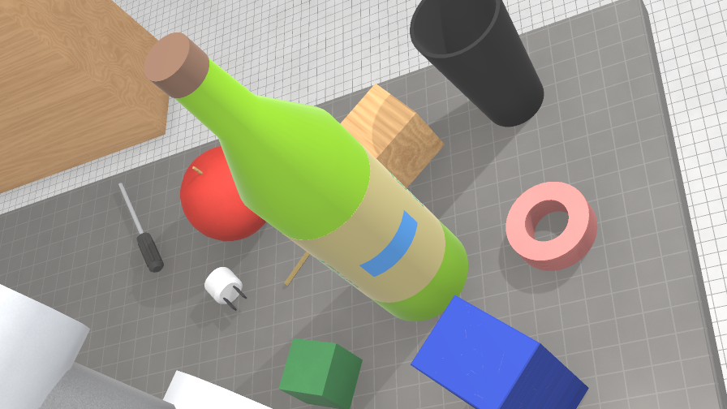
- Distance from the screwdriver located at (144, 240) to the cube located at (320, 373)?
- About 26.8 cm
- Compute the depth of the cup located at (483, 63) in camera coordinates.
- About 67.5 cm
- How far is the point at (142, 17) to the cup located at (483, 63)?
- About 196.4 cm
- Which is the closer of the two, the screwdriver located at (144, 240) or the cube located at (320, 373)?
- The cube
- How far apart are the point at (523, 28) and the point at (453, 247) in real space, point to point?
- About 123.1 cm
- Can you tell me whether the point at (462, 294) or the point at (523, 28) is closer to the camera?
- The point at (462, 294)
